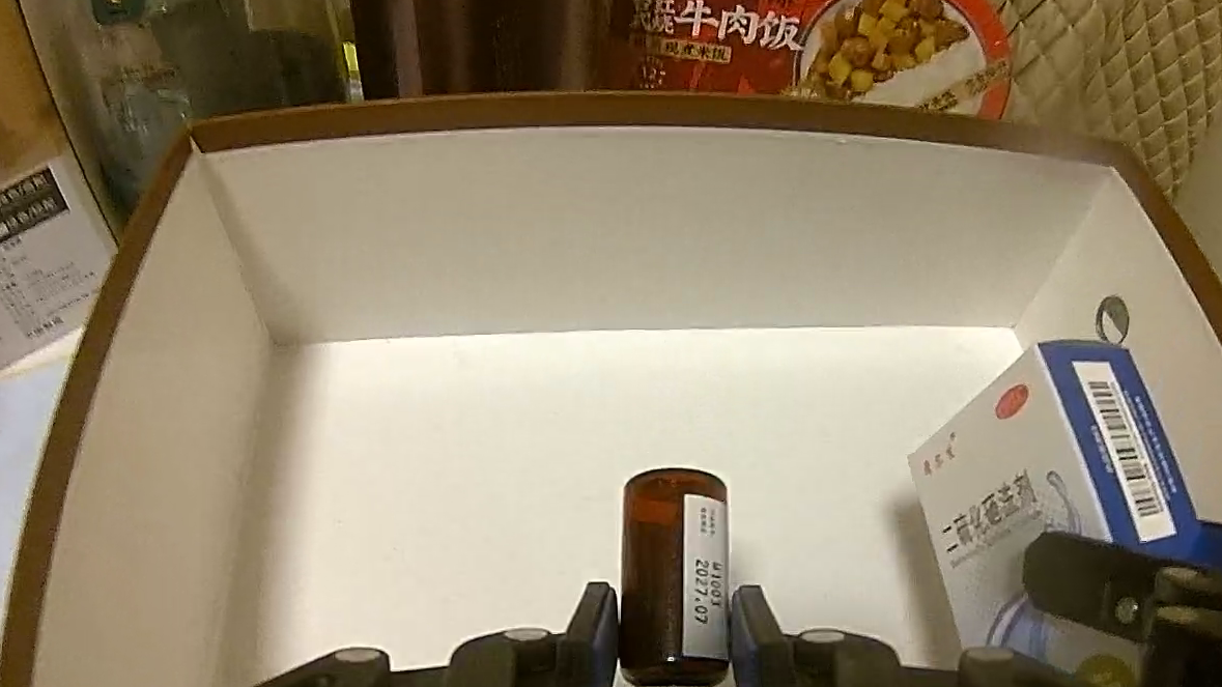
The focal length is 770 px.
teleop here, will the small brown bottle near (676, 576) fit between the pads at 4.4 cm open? yes
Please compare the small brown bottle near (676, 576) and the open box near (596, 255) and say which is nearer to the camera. the small brown bottle
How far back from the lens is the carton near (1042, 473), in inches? about 6.7 in
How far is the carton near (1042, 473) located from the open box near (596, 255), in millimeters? about 171 mm
